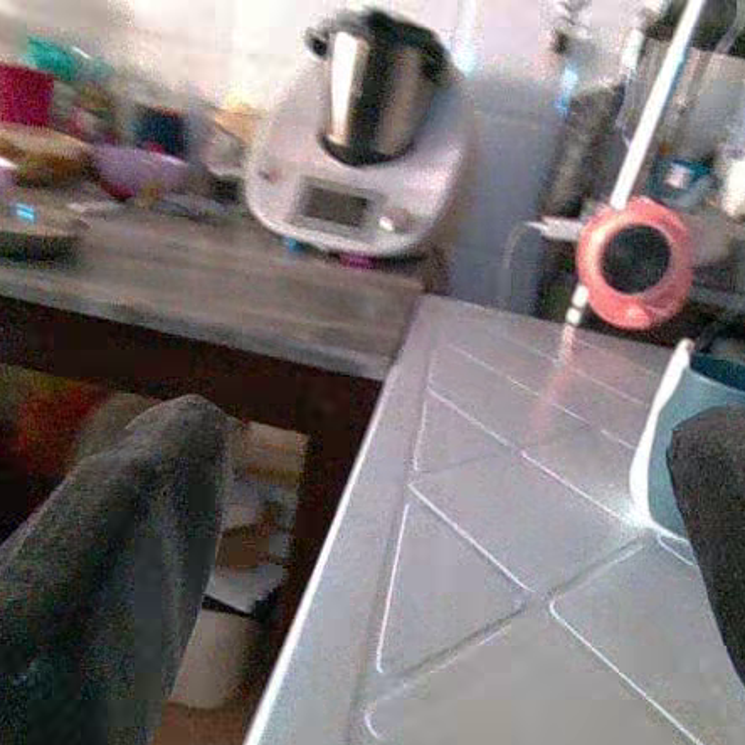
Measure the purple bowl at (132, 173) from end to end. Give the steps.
Physical size ≈ 12.3 cm
Opposite edges: (98, 171), (185, 177)
Size in pixels = sqrt((185 - 98)^2 + (177 - 171)^2) = 87 px
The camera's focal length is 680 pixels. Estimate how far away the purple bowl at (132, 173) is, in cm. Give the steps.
Depth = focal length * physical size / size in pixels = 680 * 12.3 / 87 = 96.1 cm
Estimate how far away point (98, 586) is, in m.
0.062
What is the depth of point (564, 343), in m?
0.761
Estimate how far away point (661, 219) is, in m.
0.766
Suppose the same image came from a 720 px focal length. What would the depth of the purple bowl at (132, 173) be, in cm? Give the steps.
Depth = focal length * physical size / size in pixels = 720 * 12.3 / 87 = 101.8 cm
